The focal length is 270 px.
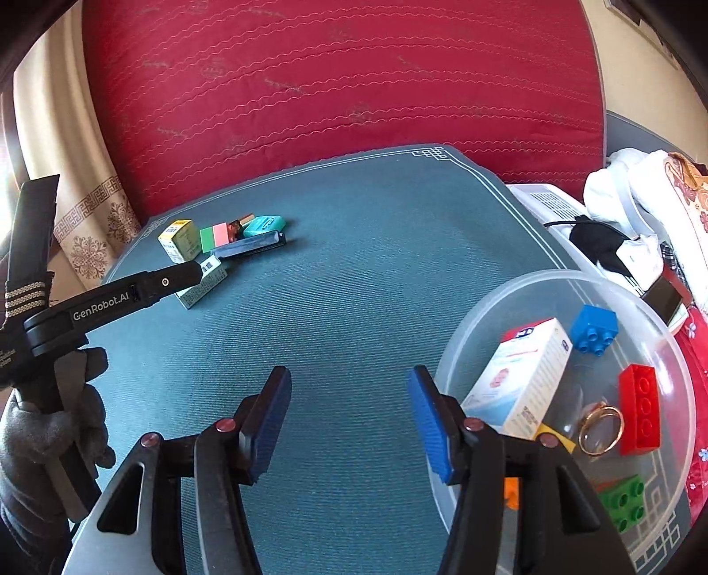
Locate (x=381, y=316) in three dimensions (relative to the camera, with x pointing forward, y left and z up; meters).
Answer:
(0.219, -0.027, -0.011)

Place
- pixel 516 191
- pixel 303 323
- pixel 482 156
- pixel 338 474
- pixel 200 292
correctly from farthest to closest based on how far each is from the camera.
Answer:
pixel 482 156, pixel 516 191, pixel 200 292, pixel 303 323, pixel 338 474

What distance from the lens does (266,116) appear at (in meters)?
0.510

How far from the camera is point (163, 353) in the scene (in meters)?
0.237

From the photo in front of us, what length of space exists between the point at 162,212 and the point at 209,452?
2.636ft

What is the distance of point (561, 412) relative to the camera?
0.421 feet

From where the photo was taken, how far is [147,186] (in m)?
0.561

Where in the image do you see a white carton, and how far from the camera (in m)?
[522, 376], 0.111 m

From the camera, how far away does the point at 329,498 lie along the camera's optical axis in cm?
13.2

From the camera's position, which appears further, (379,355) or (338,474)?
(379,355)

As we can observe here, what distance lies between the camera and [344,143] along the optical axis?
22.40 inches

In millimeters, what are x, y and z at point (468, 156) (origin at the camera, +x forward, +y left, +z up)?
(595, -321, 389)

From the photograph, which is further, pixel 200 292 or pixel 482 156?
pixel 482 156

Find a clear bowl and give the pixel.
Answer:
(487, 319)

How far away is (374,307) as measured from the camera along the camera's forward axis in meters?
0.227

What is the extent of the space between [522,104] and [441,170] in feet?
1.573

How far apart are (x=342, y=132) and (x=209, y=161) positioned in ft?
1.113

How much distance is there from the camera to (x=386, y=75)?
0.466 metres

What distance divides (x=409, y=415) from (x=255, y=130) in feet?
2.163

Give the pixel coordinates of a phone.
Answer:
(662,298)
